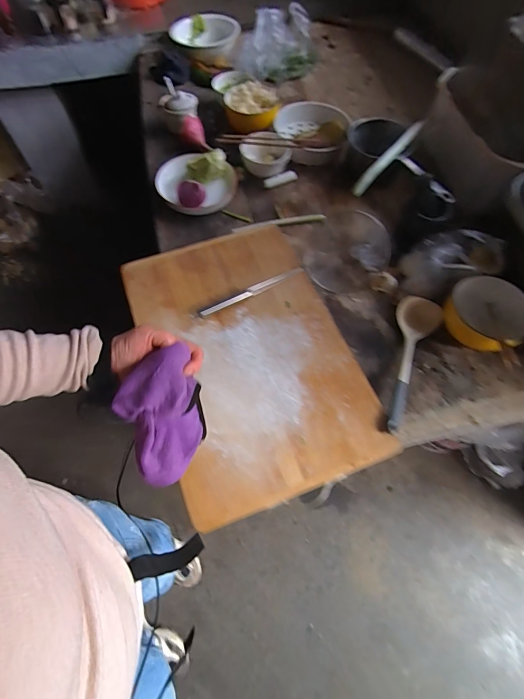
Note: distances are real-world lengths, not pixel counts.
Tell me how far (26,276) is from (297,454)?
1703 mm

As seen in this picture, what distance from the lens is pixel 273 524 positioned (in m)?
1.18

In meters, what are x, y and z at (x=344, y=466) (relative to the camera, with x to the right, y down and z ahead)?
(0.140, 0.201, 0.600)

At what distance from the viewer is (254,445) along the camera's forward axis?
2.003ft

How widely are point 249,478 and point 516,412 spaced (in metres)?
0.53

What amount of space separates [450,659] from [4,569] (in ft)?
4.46

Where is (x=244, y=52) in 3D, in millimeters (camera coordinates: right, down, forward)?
(-60, -980, 1170)

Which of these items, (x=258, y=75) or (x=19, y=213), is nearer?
(x=258, y=75)

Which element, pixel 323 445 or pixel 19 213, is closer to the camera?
pixel 323 445

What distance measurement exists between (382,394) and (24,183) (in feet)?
6.33

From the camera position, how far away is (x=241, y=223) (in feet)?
2.93

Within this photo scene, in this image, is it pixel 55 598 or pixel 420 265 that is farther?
pixel 420 265

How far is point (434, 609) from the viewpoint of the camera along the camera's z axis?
3.550 ft

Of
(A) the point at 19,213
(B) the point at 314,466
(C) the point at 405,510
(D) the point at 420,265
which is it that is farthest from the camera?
(A) the point at 19,213

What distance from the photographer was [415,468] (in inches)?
49.87

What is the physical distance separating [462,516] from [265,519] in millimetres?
680

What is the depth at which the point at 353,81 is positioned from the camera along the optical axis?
1.17m

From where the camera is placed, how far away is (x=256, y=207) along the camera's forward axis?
0.94m

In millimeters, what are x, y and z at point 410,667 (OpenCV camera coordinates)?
(430, 925, 1012)

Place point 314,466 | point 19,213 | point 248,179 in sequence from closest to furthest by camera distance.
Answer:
point 314,466 → point 248,179 → point 19,213

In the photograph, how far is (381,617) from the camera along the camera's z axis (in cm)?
106.5

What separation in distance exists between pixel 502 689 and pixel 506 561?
0.34 metres

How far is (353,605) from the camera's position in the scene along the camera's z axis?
107.9 cm
